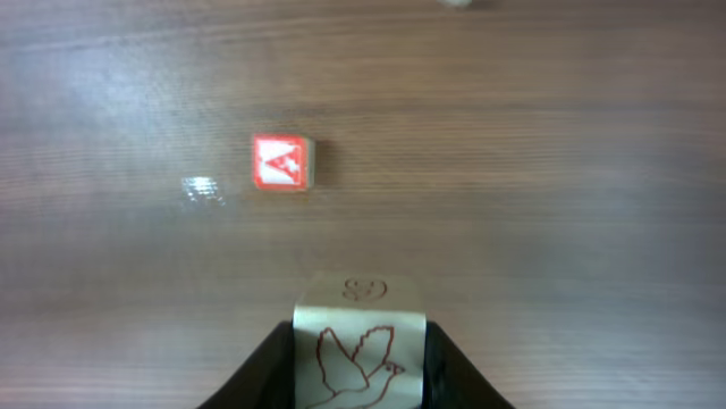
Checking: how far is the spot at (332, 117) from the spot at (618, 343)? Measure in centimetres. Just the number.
26.3

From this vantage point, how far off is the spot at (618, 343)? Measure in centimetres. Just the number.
26.7

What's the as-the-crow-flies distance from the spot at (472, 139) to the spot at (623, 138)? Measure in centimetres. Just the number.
10.1

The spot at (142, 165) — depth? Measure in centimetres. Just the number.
25.2

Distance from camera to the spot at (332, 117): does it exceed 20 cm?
Yep

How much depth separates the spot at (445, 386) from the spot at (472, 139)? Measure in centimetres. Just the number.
17.8

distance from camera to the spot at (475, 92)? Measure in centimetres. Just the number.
24.1

